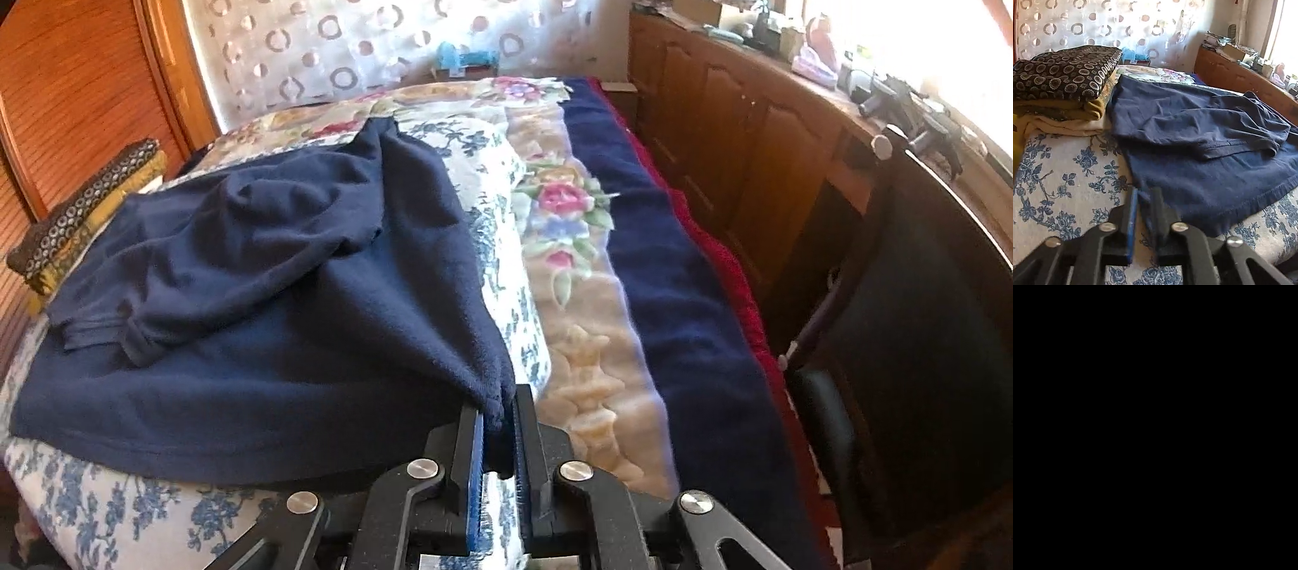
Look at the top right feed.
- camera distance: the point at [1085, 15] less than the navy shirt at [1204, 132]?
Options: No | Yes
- No
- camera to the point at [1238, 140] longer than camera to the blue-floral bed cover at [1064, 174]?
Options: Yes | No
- Yes
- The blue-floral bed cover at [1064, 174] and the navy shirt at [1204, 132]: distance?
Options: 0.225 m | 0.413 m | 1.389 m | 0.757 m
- 0.225 m
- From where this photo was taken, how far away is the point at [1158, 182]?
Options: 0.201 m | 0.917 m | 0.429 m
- 0.201 m
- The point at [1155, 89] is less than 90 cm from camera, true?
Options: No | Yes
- Yes
